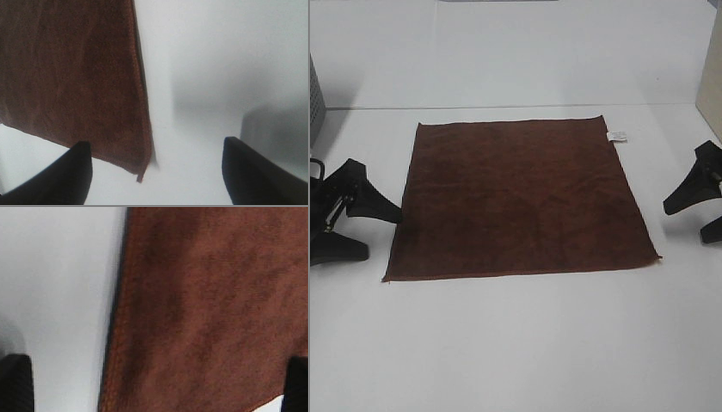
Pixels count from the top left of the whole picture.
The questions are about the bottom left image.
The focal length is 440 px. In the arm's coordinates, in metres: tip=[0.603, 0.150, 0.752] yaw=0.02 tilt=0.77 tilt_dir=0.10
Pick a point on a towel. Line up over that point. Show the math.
Towel: at (270, 255)
Where the gripper would land: (92, 349)
Offset right in the picture ≈ 0.104 m
Offset up in the picture ≈ 0.012 m
Picture right, in the arm's axes = (cos(yaw), sin(yaw)) = (cos(0.02), sin(0.02)) = (1.000, 0.020)
Picture up, in the arm's axes = (-sin(yaw), cos(yaw)) = (-0.020, 1.000)
Move = offset right × picture right + offset up × picture up = 0.104 × (1.000, 0.020) + 0.012 × (-0.020, 1.000) = (0.104, 0.014) m
Goal = tip + move = (0.603, 0.150) + (0.104, 0.014) = (0.707, 0.164) m
Distance to move = √(0.104² + 0.014²) = 0.105 m
Lined up before the move (within 0.02 m)? 0.105 ≥ 0.02, so no
